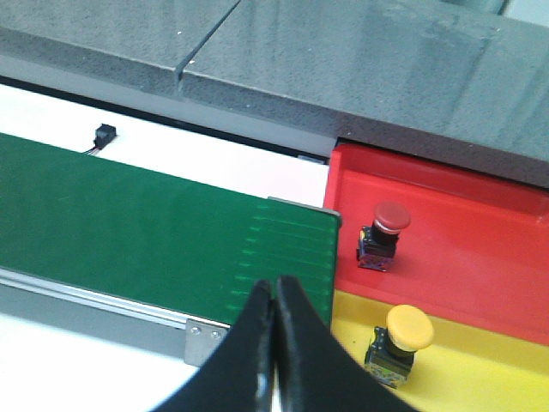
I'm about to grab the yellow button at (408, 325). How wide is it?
3.6 cm

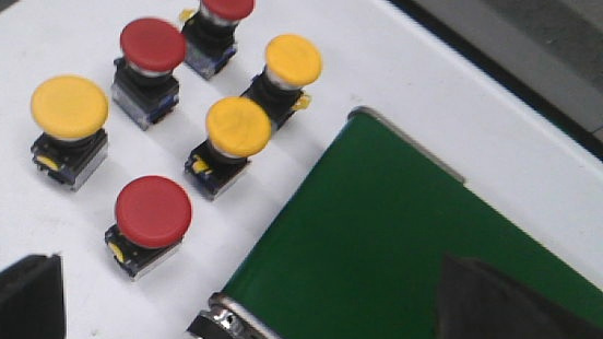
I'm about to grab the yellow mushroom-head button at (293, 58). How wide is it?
3.6 cm

